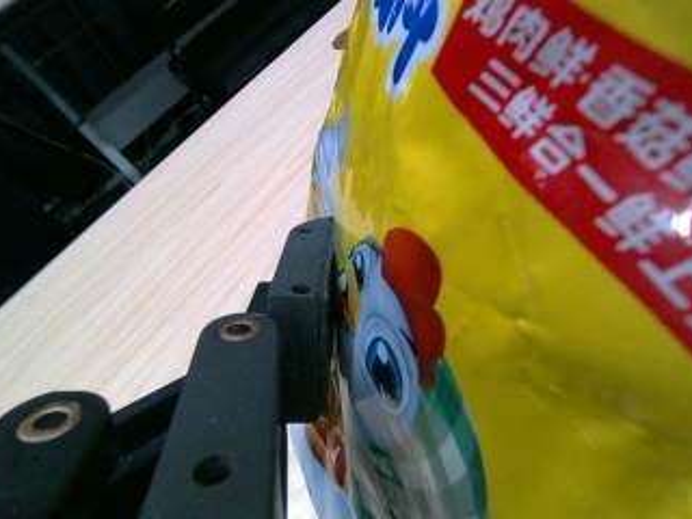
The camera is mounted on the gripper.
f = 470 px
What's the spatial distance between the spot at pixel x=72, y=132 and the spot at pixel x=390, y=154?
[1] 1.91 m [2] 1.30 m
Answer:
1
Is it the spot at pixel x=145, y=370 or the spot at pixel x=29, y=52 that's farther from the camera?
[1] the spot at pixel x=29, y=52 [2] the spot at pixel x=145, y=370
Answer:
1
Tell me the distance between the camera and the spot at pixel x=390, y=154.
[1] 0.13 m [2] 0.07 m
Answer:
2
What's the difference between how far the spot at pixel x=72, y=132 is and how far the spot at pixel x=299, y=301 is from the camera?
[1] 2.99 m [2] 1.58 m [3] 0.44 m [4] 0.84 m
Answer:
2
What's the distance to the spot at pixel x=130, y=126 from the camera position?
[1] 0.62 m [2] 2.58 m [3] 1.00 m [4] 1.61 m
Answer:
4
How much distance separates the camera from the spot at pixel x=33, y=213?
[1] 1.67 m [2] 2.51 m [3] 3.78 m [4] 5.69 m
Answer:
1
